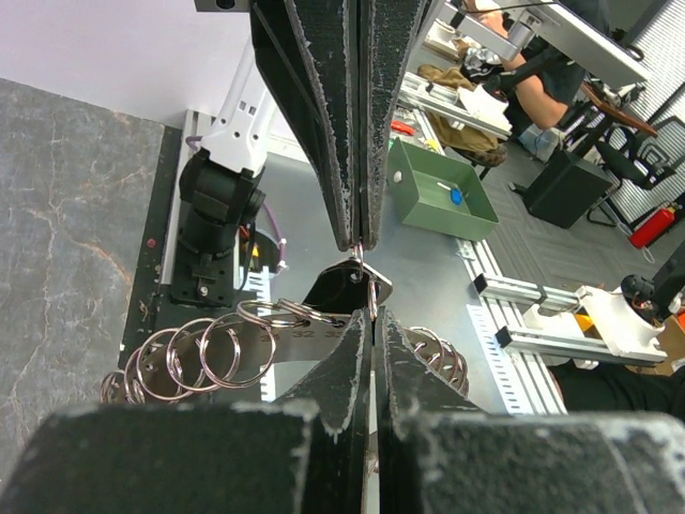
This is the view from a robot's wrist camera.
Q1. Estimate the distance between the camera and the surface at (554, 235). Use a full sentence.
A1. The surface at (554, 235) appears at a camera distance of 305 cm.

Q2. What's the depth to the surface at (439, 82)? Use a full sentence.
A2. The camera sees the surface at (439, 82) at a depth of 143 cm.

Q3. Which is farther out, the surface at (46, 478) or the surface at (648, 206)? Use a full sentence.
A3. Checking the surface at (46, 478) against the surface at (648, 206), the farther from the camera turns out to be the surface at (648, 206).

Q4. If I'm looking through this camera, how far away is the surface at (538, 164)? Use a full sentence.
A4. The surface at (538, 164) appears at a camera distance of 389 cm.

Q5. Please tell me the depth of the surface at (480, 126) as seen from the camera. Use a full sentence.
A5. The camera sees the surface at (480, 126) at a depth of 137 cm.

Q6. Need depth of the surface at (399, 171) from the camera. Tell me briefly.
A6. The camera depth at the surface at (399, 171) is 87 cm.

